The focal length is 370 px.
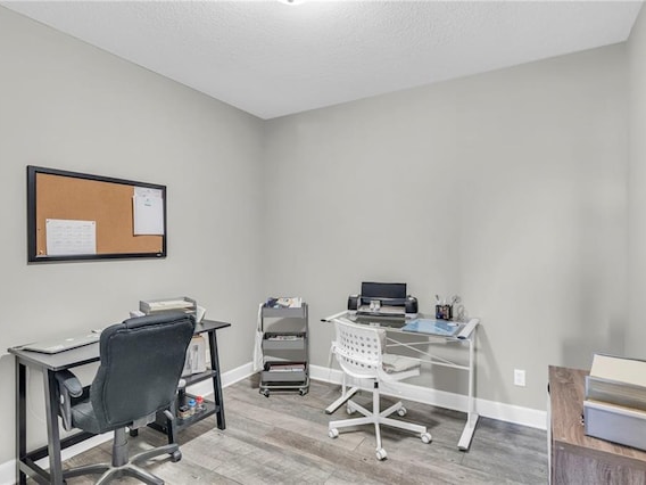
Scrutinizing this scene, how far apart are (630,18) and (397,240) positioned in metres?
2.05

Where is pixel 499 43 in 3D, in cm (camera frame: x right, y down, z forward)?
(118, -132, 250)

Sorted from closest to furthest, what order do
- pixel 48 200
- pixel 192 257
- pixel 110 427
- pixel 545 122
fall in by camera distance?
pixel 110 427 → pixel 48 200 → pixel 545 122 → pixel 192 257

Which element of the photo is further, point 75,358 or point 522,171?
point 522,171

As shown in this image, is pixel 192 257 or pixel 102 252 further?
pixel 192 257

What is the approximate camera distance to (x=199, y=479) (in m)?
2.17

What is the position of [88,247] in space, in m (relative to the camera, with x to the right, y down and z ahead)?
(-1.56, 0.03, 2.47)

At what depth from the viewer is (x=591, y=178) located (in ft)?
8.41

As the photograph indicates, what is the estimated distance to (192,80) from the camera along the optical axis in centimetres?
305

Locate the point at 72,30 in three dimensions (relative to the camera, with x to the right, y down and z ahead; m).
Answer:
(-1.57, -1.33, 2.33)

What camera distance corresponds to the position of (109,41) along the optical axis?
8.06 ft

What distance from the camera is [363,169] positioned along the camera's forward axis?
11.4ft

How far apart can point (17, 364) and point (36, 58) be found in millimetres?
1797

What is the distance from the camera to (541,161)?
2.72m

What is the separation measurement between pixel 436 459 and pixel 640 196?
1974mm

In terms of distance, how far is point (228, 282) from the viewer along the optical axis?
11.8 ft

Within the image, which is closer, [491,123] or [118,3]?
[118,3]

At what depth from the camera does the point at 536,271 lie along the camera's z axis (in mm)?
2739

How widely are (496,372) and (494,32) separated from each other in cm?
239

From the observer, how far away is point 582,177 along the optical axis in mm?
2589

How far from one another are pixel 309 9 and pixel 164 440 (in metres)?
2.95

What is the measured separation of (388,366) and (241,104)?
268 cm

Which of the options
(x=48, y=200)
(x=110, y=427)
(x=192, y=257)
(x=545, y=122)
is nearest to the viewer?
(x=110, y=427)
